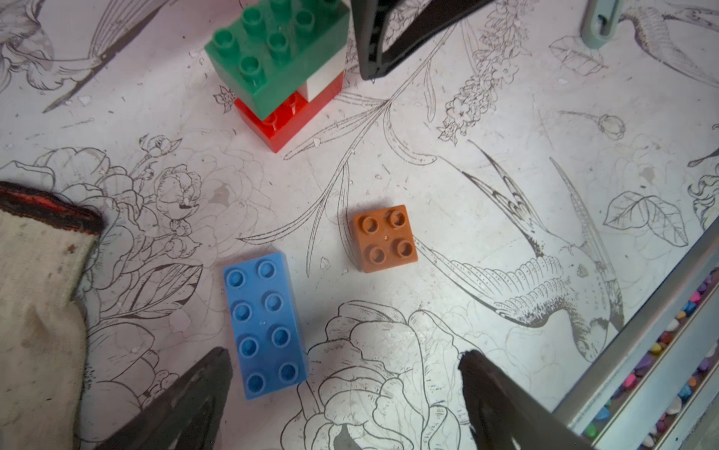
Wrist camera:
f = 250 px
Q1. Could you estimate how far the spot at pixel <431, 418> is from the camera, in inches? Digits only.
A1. 6.0

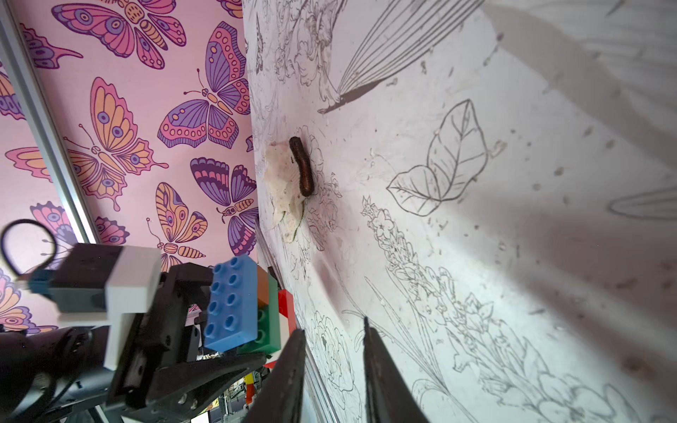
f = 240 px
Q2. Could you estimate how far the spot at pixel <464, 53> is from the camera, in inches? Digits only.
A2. 3.8

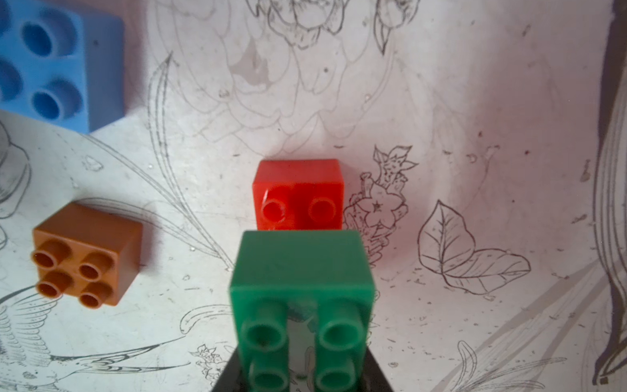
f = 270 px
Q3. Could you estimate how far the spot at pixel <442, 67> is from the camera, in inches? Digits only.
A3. 3.7

